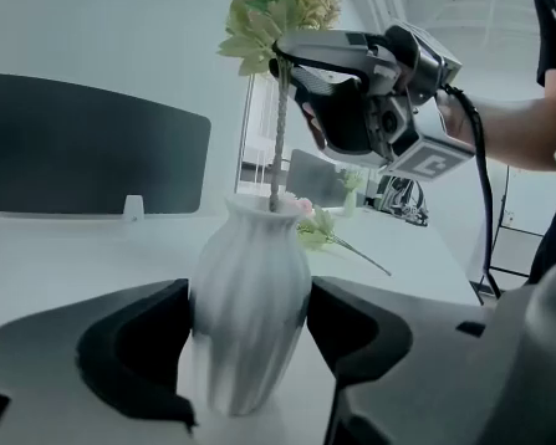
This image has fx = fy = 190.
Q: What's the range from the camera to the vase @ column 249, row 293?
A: 0.07 meters
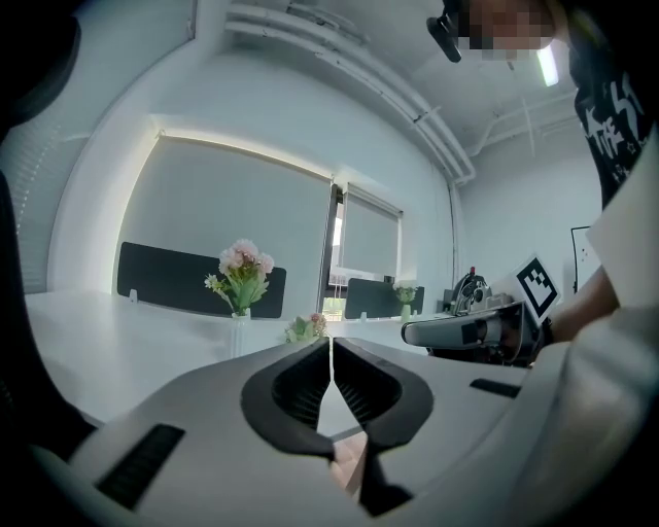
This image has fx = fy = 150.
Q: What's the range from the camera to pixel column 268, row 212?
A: 0.84 meters
